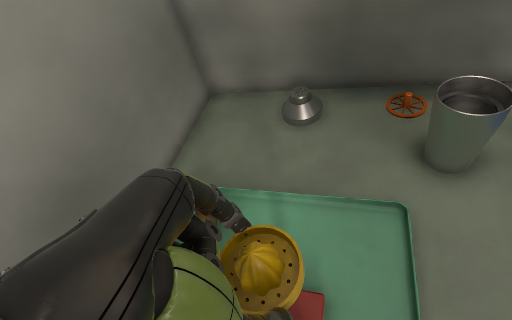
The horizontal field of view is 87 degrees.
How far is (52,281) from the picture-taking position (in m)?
0.064

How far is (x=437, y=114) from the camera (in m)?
0.355

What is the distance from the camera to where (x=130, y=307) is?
0.232ft

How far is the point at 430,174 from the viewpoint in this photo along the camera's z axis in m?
0.418

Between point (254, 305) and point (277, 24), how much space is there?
51.4 centimetres

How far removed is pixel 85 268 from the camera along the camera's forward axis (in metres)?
0.069

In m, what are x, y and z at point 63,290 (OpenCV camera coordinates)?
(-0.045, 0.030, 0.063)

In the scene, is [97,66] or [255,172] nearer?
[97,66]

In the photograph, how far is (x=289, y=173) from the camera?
482mm

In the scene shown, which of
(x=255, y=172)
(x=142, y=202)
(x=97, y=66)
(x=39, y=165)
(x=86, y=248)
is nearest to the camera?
(x=86, y=248)

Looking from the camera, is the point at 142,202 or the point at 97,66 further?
the point at 97,66

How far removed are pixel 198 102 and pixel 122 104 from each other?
0.235 metres

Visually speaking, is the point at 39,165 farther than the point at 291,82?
No

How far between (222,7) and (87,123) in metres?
0.340

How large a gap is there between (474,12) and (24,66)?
649mm

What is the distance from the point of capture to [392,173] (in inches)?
17.12

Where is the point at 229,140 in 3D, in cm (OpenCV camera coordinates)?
(-5.6, -4.1, 57.7)

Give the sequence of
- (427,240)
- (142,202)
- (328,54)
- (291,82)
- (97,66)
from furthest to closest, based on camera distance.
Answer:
(291,82) > (328,54) > (97,66) > (427,240) > (142,202)

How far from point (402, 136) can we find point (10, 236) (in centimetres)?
57.7

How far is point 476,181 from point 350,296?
253 millimetres

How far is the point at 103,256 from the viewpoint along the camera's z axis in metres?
0.074

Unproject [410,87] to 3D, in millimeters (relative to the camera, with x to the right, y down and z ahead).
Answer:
(316, -148, 555)

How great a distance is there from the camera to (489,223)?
354 mm
